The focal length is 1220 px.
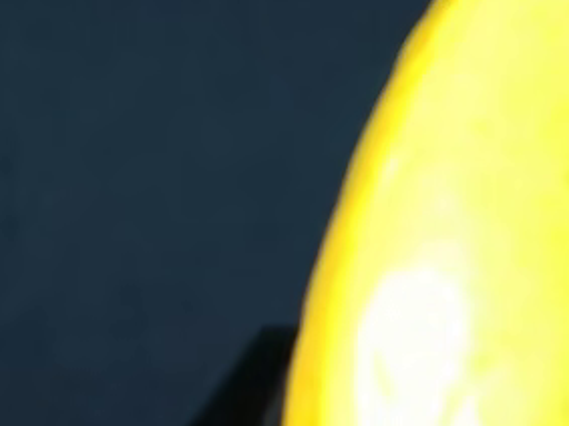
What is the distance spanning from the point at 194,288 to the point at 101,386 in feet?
0.074

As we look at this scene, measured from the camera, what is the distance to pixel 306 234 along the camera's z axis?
0.220 m

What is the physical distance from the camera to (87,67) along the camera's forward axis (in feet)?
0.739

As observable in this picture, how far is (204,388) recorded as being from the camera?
220 mm

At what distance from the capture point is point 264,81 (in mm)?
222

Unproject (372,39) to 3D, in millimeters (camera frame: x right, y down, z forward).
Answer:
(16, -32, 221)

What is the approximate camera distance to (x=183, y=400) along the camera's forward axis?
219mm

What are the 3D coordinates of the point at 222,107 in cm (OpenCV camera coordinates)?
(-1.1, -1.9, 22.3)

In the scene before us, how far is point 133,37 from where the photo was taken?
0.738 feet

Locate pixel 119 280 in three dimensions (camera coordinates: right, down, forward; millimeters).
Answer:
(-29, 12, 222)

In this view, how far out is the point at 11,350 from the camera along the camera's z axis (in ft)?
0.731

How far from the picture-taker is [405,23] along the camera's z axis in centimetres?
22.1

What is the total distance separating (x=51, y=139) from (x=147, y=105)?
18mm

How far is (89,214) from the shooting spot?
223 mm
